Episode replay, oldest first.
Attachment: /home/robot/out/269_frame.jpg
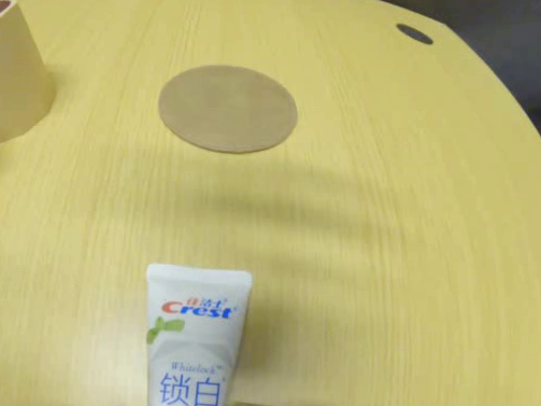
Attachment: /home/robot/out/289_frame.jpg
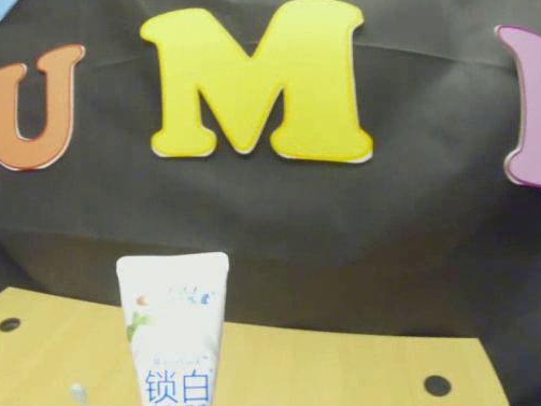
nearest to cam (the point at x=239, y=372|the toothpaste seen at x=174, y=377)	toothpaste seen at x=174, y=377
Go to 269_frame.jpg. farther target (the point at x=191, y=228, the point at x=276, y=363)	point at x=191, y=228
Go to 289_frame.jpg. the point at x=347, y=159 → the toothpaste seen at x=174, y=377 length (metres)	0.469
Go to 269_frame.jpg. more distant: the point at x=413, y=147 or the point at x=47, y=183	point at x=413, y=147
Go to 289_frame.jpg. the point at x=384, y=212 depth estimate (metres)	0.529
